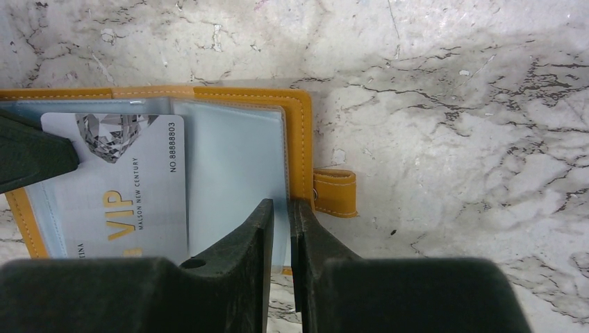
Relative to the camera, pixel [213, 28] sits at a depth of 0.138m.
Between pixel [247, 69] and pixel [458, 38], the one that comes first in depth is pixel [458, 38].
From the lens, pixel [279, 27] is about 0.132m away.
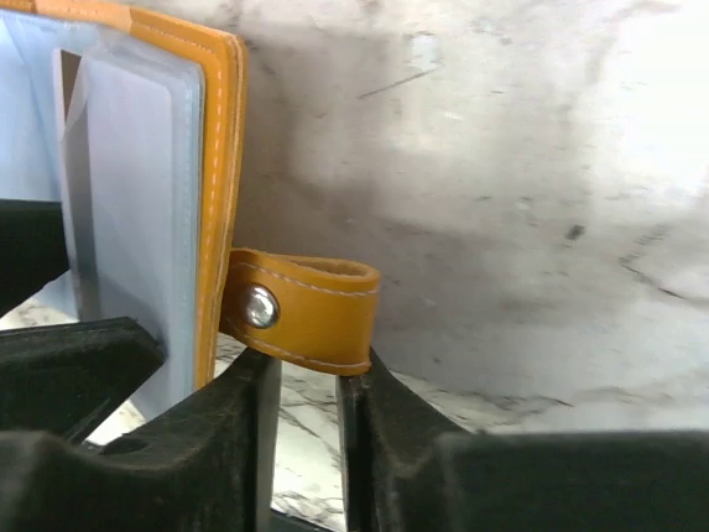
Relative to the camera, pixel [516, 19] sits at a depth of 0.099m.
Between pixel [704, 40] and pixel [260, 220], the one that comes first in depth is pixel [704, 40].
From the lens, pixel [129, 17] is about 0.105m away.
